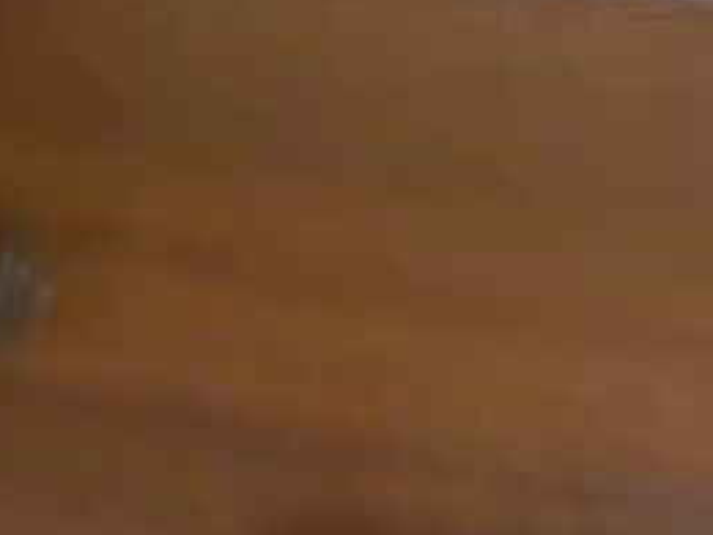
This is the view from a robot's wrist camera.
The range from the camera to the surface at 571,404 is 267 mm.
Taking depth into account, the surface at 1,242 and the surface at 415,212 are 130 mm apart.
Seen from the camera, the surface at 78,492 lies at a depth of 258 mm.
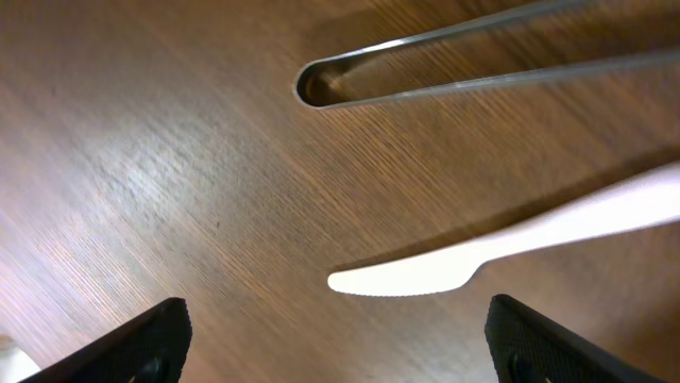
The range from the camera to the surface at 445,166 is 171 mm.
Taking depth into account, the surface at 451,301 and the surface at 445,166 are 72 mm apart.
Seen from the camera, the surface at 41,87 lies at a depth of 229 mm.
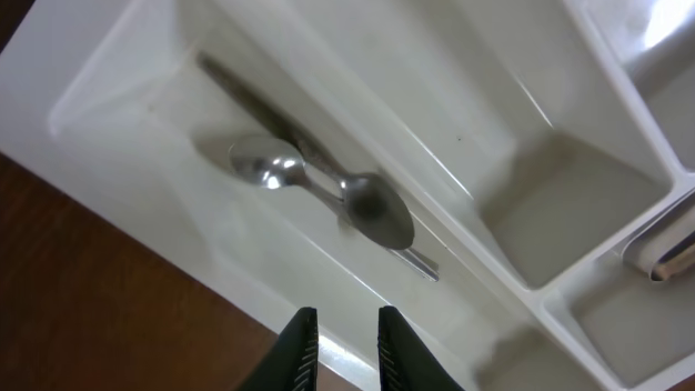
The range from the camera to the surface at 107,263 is 206 mm.
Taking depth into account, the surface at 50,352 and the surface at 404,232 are 237 mm apart.
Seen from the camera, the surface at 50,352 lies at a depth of 228 mm.
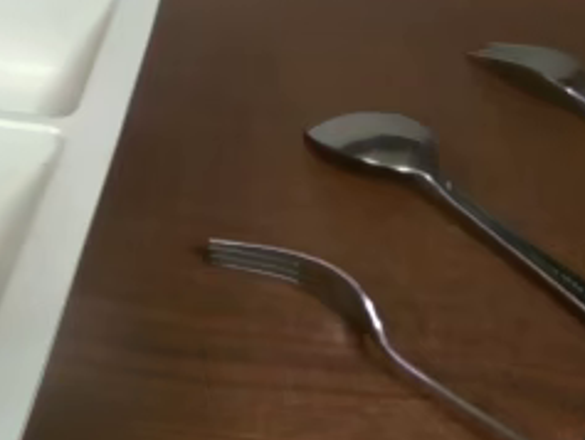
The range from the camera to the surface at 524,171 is 373 mm.
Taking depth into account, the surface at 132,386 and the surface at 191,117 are 145 mm apart.
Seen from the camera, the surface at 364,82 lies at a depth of 408 mm.
